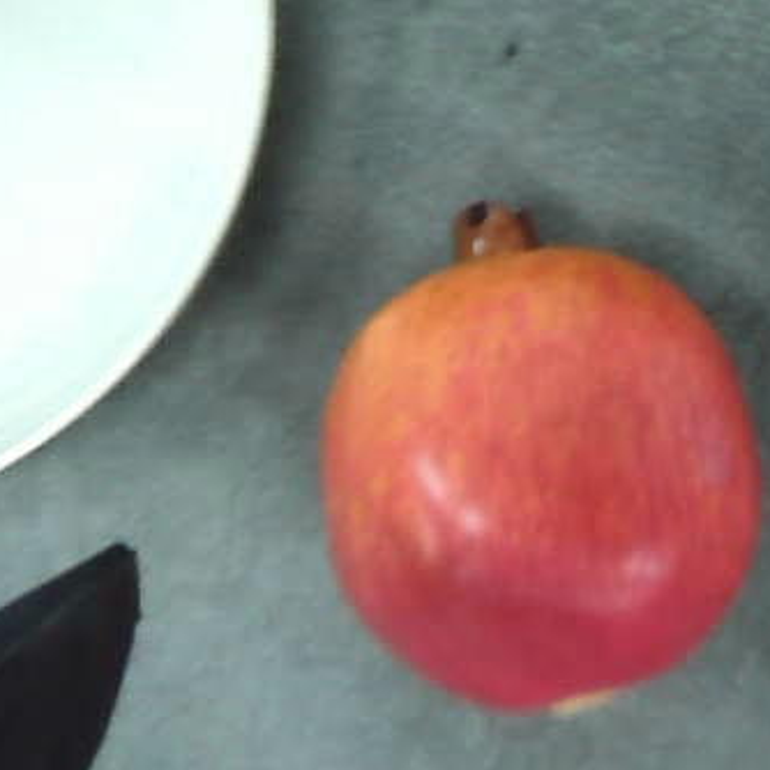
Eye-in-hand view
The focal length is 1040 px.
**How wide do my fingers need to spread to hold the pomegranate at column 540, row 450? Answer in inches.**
~2.9 in

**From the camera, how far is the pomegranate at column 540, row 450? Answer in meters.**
~0.151 m

